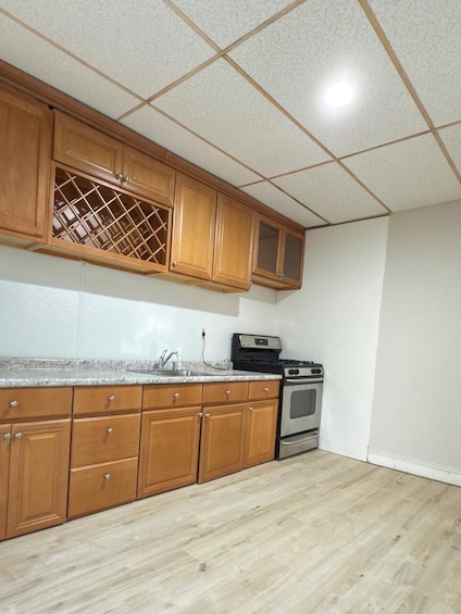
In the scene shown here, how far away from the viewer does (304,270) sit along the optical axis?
176 inches

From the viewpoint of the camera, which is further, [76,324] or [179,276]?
[179,276]

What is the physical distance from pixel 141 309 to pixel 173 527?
1.71 m

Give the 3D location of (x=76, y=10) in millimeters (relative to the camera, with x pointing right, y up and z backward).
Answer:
(-672, 1247, -1763)

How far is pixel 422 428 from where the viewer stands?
3398 mm

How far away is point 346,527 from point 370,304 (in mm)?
2322

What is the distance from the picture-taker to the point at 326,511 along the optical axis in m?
2.39

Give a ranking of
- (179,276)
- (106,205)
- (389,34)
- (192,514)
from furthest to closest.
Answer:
(179,276) > (106,205) > (192,514) > (389,34)

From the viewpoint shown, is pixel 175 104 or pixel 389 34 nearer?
pixel 389 34

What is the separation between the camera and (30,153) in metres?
2.15

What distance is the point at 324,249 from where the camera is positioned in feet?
14.3

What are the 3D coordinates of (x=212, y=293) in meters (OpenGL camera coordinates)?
(-0.19, 0.09, -3.75)

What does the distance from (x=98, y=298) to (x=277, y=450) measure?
216cm

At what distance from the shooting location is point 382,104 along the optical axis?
229 centimetres

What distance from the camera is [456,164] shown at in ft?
9.64

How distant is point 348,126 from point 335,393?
257cm

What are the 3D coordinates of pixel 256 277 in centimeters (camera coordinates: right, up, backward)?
(25, 26, -401)

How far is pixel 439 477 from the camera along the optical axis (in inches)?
127

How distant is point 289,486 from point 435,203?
284 cm

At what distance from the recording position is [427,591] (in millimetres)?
1624

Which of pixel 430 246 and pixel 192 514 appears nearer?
pixel 192 514

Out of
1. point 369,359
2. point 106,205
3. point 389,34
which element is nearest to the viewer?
point 389,34

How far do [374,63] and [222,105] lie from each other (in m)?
0.82
